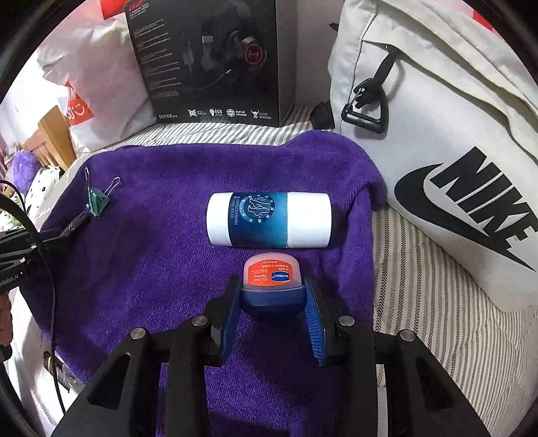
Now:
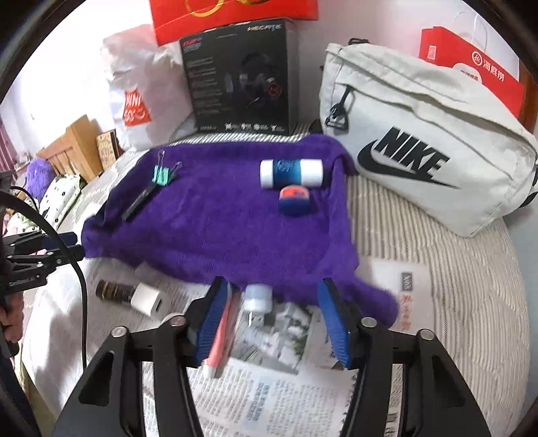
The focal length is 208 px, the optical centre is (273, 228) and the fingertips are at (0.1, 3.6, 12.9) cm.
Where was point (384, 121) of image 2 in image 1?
[455, 130]
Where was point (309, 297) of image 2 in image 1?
out of view
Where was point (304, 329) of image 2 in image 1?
out of view
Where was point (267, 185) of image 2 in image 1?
[220, 242]
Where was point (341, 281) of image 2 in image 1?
out of view
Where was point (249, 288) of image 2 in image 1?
out of view
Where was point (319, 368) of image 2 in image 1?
out of view
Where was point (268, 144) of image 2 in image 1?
[237, 149]
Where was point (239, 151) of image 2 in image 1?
[192, 159]
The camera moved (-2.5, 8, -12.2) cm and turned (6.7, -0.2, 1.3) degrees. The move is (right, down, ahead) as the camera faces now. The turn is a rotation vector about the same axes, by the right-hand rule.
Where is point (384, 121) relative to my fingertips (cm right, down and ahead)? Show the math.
Same point in image 1: (455, 130)
Lens distortion: too large to triangulate
Depth by eye ≈ 20.4 cm
Right of the camera ≈ 13.7 cm
Down from the camera ≈ -13.2 cm
Offset = (right, down, depth) - fingertips = (13.7, -13.2, 20.4) - (0.1, 3.6, 12.9) = (13.6, -16.8, 7.5) cm
Between the fingers? no
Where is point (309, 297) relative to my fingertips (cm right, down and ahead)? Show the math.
Same point in image 1: out of view, so can't triangulate
Depth by eye ≈ 16.1 cm
Right of the camera ≈ 2.9 cm
Down from the camera ≈ 5.6 cm
Offset = (right, down, depth) - fingertips = (2.9, 5.6, 16.1) - (0.1, 3.6, 12.9) = (2.8, 2.0, 3.2) cm
Between the fingers? no
